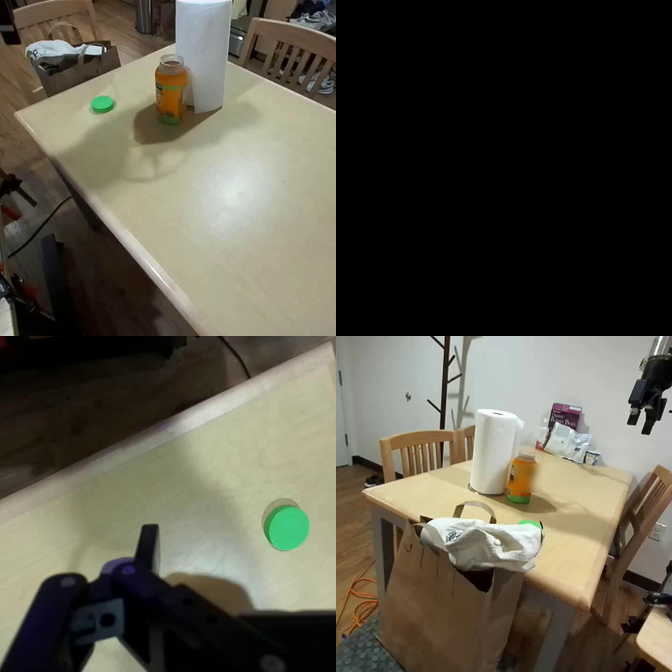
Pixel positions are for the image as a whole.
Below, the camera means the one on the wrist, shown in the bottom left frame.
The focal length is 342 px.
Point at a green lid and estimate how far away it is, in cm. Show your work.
Location: (288, 528)
Edges: (271, 543), (303, 511)
Size in pixels = √((303 - 271)² + (543 - 511)²) = 45 px
Actual size ≈ 6.9 cm
Depth = focal length × actual size / size in pixels = 342 × 6.9 / 45 = 52.4 cm
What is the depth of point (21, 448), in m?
1.136
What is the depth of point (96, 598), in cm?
11.0
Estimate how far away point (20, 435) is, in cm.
112.9
